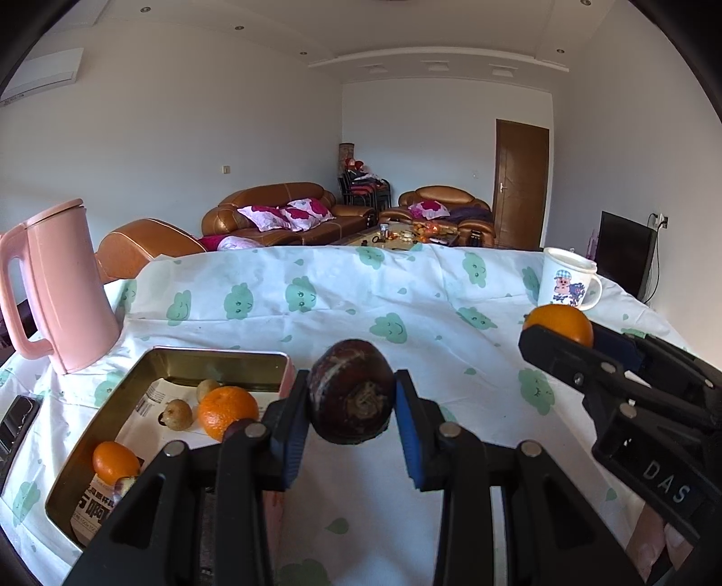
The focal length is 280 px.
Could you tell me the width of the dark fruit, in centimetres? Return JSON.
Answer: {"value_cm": 3.3}
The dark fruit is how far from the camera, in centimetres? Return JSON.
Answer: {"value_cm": 9.8}
